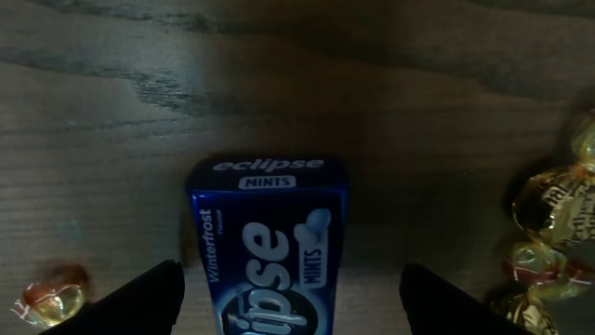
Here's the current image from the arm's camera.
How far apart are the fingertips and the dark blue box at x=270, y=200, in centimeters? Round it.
4
